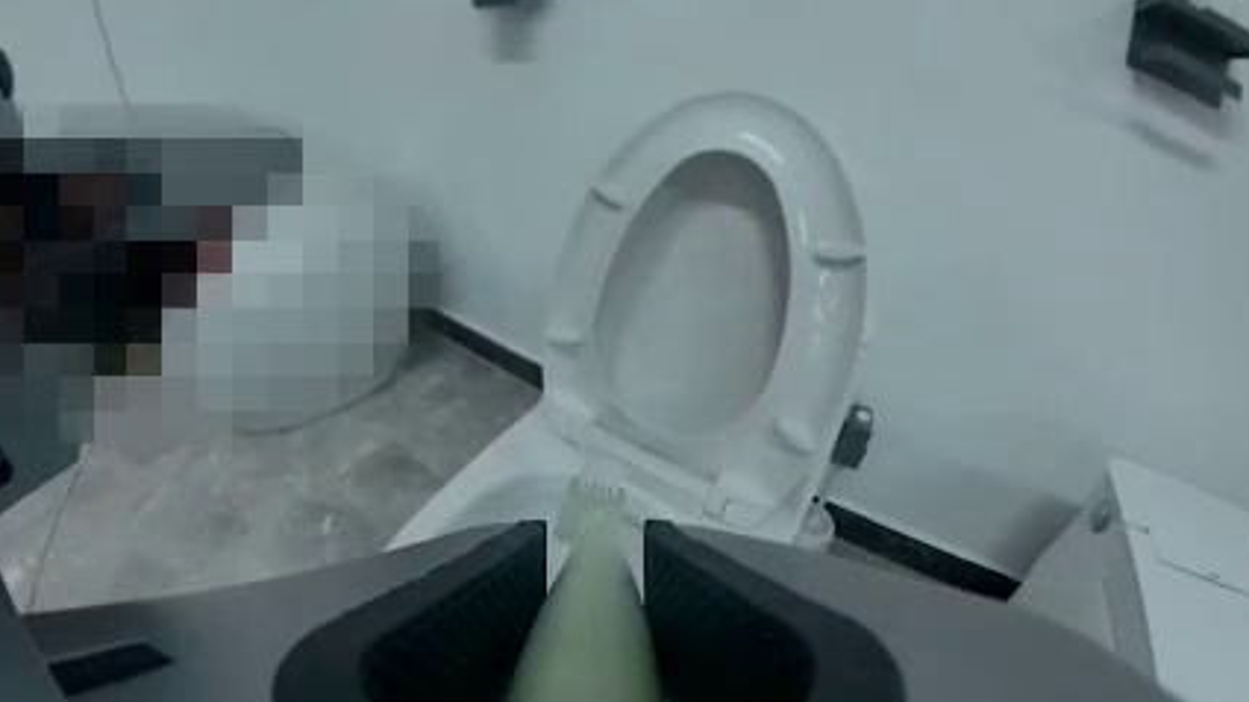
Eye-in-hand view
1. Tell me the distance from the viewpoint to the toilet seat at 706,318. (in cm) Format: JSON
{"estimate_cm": 50.1}
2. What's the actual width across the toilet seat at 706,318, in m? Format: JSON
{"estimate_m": 0.331}
